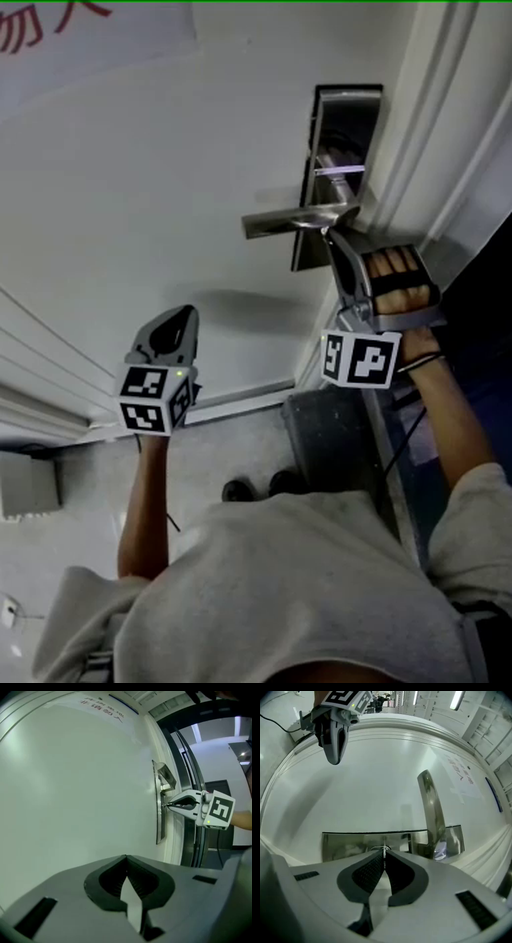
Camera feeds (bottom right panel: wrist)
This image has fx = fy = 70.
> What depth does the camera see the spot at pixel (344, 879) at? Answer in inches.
Approximately 1.6 in.
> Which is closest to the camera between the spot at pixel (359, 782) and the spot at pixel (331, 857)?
The spot at pixel (331, 857).
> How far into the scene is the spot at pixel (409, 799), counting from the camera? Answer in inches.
Approximately 6.7 in.
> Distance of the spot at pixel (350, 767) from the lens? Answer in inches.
Approximately 7.7 in.
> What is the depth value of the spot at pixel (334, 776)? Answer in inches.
Approximately 7.3 in.
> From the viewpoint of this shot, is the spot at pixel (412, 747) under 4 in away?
Nope.
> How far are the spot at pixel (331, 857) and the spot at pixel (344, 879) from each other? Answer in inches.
Approximately 4.7 in.
